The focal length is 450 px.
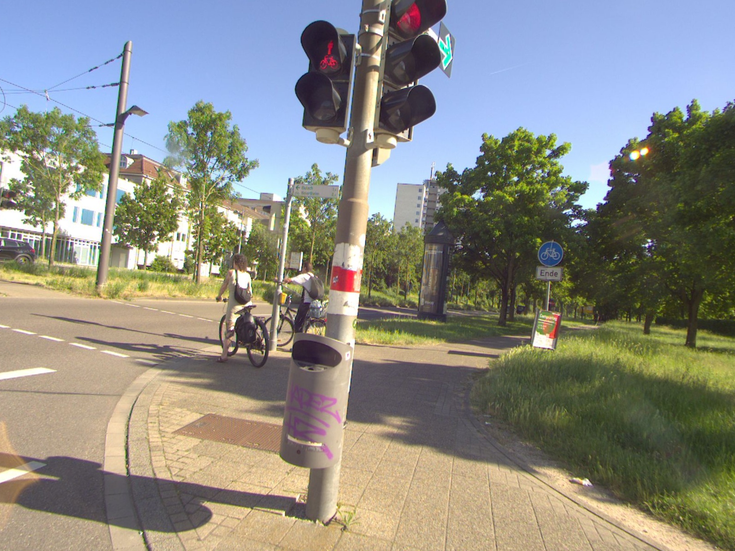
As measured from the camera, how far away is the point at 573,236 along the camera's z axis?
73.3 feet

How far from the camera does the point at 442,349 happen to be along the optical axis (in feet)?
38.7

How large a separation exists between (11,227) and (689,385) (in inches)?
2172

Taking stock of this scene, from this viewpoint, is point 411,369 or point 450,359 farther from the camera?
point 450,359

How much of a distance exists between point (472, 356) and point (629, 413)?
5.09 m

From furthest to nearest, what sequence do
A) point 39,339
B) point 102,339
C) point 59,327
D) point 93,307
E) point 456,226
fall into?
1. point 456,226
2. point 93,307
3. point 59,327
4. point 102,339
5. point 39,339

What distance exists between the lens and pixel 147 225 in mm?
47683

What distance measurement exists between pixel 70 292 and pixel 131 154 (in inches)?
2497

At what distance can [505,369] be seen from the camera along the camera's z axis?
8.74m

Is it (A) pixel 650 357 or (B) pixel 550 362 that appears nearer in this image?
(B) pixel 550 362

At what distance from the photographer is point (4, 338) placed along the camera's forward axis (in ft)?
23.7

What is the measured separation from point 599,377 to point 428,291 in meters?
16.1

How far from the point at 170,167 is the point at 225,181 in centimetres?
345

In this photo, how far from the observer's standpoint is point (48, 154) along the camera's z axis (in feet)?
81.8

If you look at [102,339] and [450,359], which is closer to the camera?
[102,339]

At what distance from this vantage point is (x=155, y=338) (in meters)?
9.04

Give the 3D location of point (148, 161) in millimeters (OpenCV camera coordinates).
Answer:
(-32209, -16167, 67526)

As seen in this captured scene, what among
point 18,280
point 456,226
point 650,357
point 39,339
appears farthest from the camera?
point 456,226

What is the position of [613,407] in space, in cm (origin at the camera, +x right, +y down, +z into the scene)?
(321, 166, 583)

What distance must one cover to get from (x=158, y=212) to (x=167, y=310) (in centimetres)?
3633

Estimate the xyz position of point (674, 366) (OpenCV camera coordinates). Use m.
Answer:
(7.28, 2.07, 10.65)

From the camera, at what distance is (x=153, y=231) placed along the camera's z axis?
49.0m

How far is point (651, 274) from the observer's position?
22838 mm
